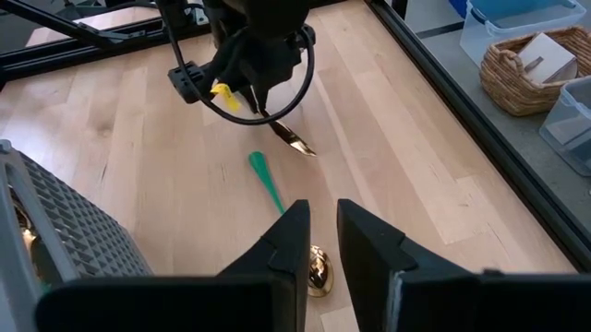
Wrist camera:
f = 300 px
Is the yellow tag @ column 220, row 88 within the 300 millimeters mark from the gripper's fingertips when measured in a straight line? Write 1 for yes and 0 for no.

1

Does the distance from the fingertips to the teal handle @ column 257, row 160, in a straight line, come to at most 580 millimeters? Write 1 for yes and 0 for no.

1

